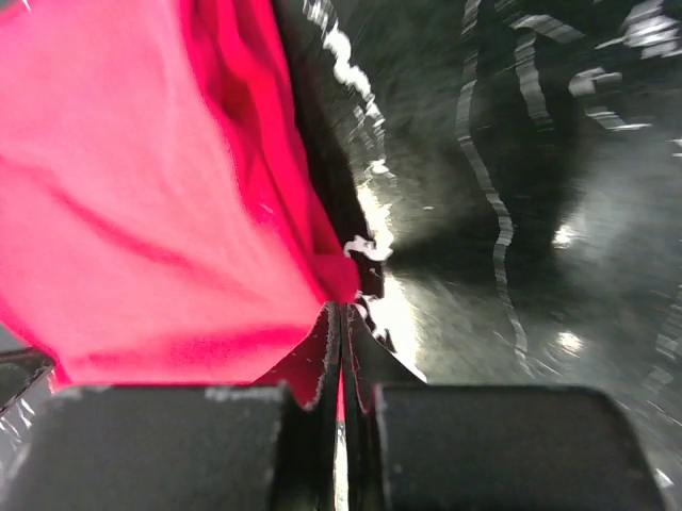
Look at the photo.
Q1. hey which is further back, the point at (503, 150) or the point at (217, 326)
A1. point at (217, 326)

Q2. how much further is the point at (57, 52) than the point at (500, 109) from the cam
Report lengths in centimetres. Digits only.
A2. 3.5

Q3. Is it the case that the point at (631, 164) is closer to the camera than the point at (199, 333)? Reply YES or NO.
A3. YES

